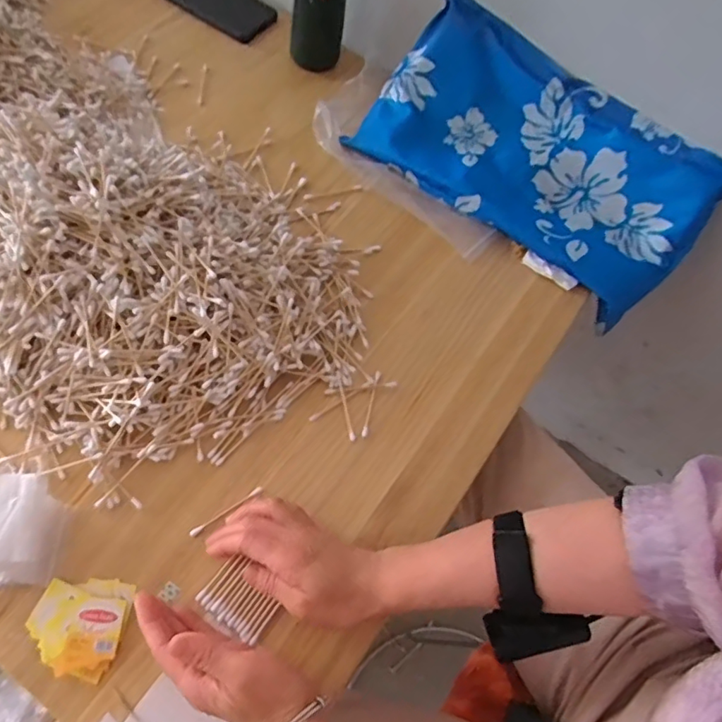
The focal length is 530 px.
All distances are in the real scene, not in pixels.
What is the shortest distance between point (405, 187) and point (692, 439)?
51.0 cm

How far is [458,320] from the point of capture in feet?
1.771

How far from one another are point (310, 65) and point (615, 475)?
30.30 inches

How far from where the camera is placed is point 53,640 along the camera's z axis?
1.140ft

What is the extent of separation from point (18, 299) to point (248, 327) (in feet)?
0.641

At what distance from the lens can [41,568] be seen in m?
0.366

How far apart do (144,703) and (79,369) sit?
267 millimetres

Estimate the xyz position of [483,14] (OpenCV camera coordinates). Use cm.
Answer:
(11.6, -33.4, 56.8)

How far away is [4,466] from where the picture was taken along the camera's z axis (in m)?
0.403

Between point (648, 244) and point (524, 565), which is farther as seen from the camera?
point (648, 244)

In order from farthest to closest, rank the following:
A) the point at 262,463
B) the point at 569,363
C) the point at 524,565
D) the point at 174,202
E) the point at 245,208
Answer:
the point at 569,363, the point at 245,208, the point at 174,202, the point at 262,463, the point at 524,565

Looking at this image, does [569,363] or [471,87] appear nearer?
[471,87]

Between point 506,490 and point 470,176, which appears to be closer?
point 506,490

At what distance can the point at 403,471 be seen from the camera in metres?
0.464

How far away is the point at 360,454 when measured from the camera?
0.466 metres

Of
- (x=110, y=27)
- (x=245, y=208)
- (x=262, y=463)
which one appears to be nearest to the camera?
(x=262, y=463)

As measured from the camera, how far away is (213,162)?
57.9 cm

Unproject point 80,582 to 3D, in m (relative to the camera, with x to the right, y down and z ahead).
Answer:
(-0.217, 0.172, 0.374)

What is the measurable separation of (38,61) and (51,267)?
0.946 feet

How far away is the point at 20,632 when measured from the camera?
35.3 centimetres

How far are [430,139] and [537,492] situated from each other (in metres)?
0.380

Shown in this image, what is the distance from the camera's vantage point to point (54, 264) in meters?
0.449

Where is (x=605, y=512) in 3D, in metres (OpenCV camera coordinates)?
(0.150, 0.095, 0.336)
